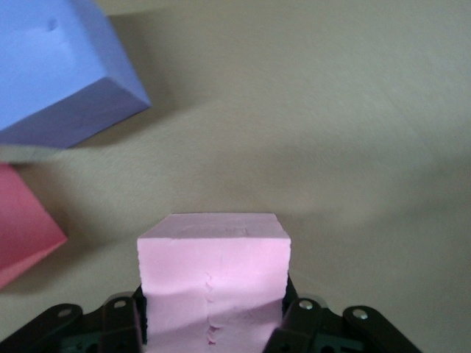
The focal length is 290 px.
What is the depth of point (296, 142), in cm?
17.4
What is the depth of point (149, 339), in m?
0.123
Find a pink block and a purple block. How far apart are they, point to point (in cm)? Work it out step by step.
Pink block: pixel (213, 268), depth ≈ 11.8 cm
Purple block: pixel (71, 84), depth ≈ 11.2 cm
Offset across the image ≈ 9.3 cm
Depth offset = 11.8 − 11.2 = 0.6 cm
Total distance = √(offset across the image² + depth offset²) = √(9.3² + 0.6²) = 9.3 cm
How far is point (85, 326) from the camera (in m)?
0.107
